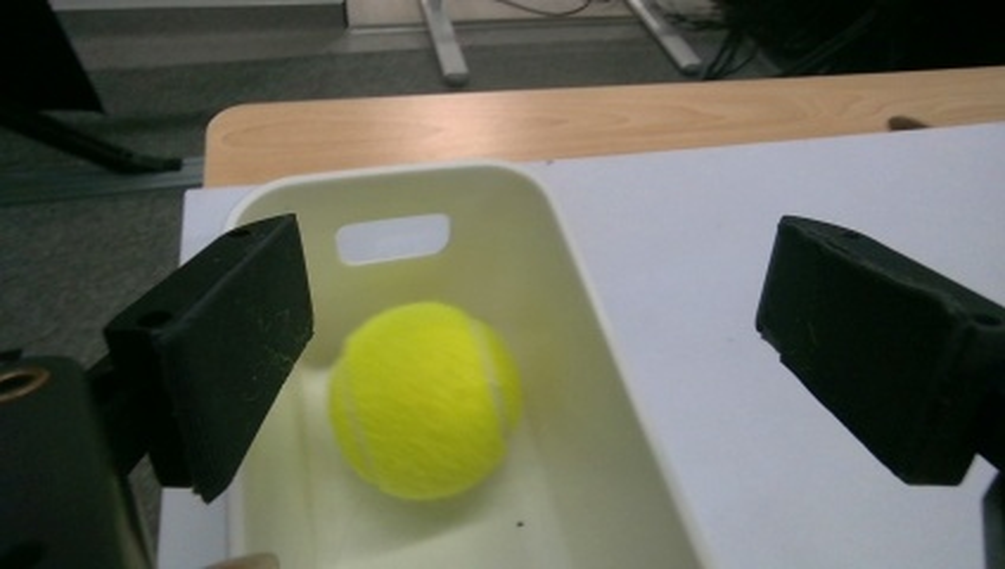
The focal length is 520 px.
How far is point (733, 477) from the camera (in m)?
0.219
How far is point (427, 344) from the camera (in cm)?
16.5
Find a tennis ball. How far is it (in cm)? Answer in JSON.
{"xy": [423, 387], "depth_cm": 15.8}
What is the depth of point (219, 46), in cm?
147.8
